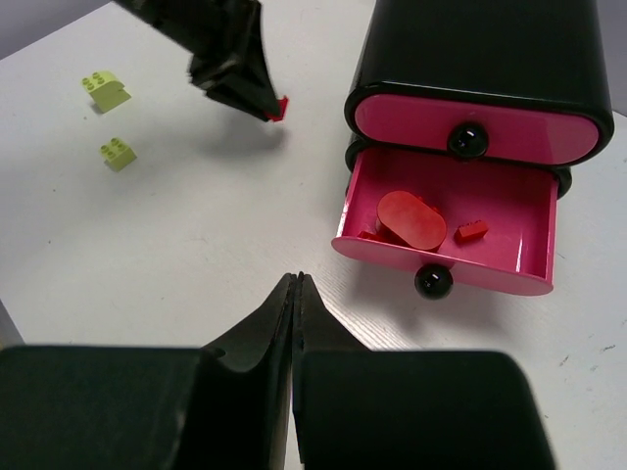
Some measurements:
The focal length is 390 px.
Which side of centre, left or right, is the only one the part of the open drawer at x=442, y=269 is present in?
right
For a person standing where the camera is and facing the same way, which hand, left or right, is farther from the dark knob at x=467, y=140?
left
